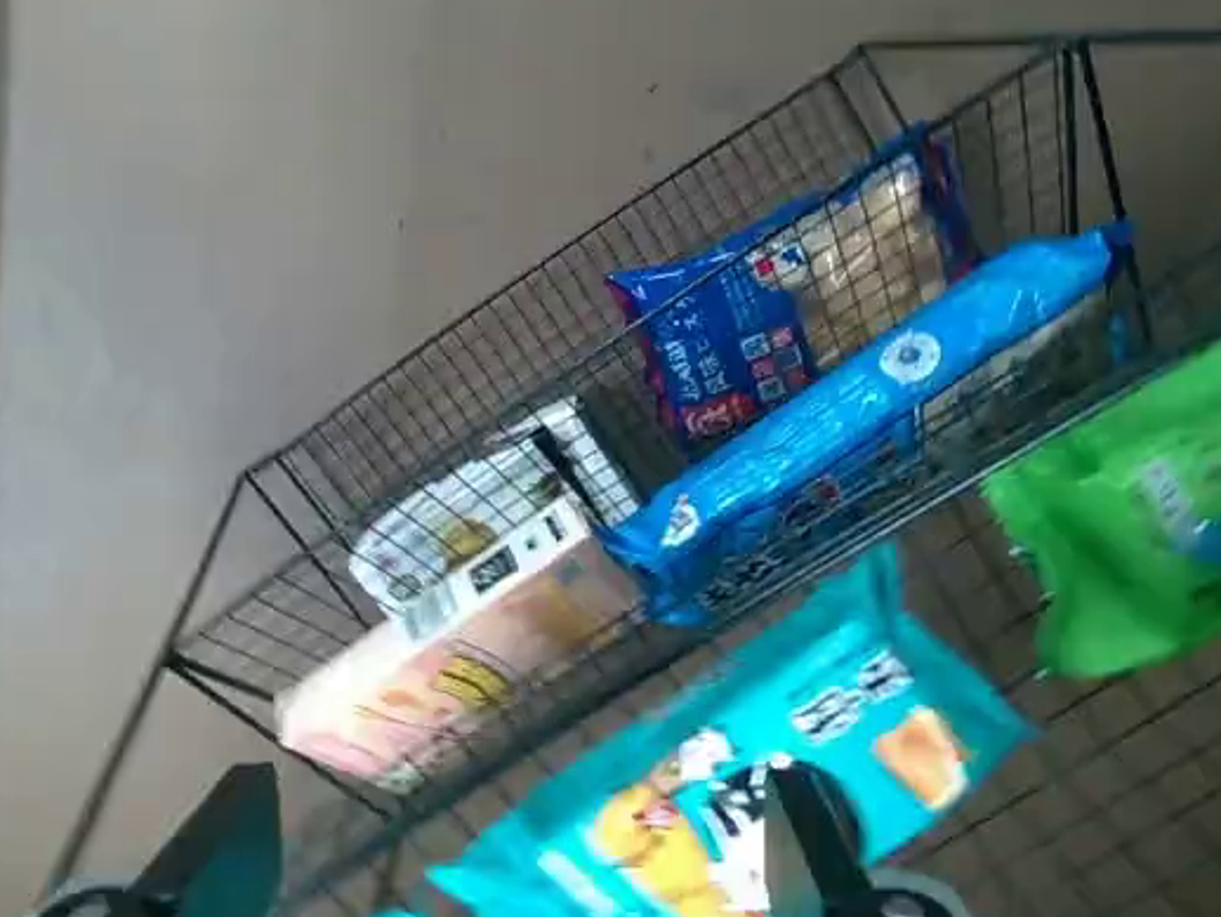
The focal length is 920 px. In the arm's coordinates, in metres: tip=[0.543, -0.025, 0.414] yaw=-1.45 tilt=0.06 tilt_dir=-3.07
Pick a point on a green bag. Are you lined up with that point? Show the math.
Green bag: at (1189, 484)
Where the gripper would land: (560, 505)
Gap right in the picture ≈ 0.118 m
Gap up in the picture ≈ 0.048 m
Picture right, in the arm's axes = (cos(yaw), sin(yaw)) = (cos(-1.45), sin(-1.45)) = (0.121, -0.993)
Picture up, in the arm's axes = (-sin(yaw), cos(yaw)) = (0.993, 0.121)
Move = gap right × picture right + gap up × picture up = 0.118 × (0.121, -0.993) + 0.048 × (0.993, 0.121) = (0.062, -0.111) m
Target = tip + move = (0.543, -0.025) + (0.062, -0.111) = (0.605, -0.136) m
Distance to move = √(0.062² + (-0.111)²) = 0.127 m
Lined up (within 0.02 m)? 0.127 ≥ 0.02, so no
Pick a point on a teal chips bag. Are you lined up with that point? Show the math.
Teal chips bag: at (738, 835)
Where the gripper would land: (560, 505)
Gap right in the picture ≈ 0.040 m
Gap up in the picture ≈ -0.025 m
Picture right, in the arm's axes = (cos(yaw), sin(yaw)) = (cos(-1.45), sin(-1.45)) = (0.121, -0.993)
Picture up, in the arm's axes = (-sin(yaw), cos(yaw)) = (0.993, 0.121)
Move = gap right × picture right + gap up × picture up = 0.040 × (0.121, -0.993) + (-0.025) × (0.993, 0.121) = (-0.020, -0.043) m
Target = tip + move = (0.543, -0.025) + (-0.020, -0.043) = (0.523, -0.068) m
Distance to move = √((-0.020)² + (-0.043)²) = 0.047 m
Lined up (within 0.02 m)? 0.047 ≥ 0.02, so no
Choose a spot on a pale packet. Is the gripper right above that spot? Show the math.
Pale packet: at (460, 625)
Where the gripper would land: (560, 505)
Gap right in the picture ≈ -0.040 m
Gap up in the picture ≈ -0.048 m
Picture right, in the arm's axes = (cos(yaw), sin(yaw)) = (cos(-1.45), sin(-1.45)) = (0.121, -0.993)
Picture up, in the arm's axes = (-sin(yaw), cos(yaw)) = (0.993, 0.121)
Move = gap right × picture right + gap up × picture up = -0.040 × (0.121, -0.993) + (-0.048) × (0.993, 0.121) = (-0.053, 0.034) m
Target = tip + move = (0.543, -0.025) + (-0.053, 0.034) = (0.490, 0.009) m
Distance to move = √((-0.053)² + 0.034²) = 0.063 m
Lined up (within 0.02 m)? 0.063 ≥ 0.02, so no
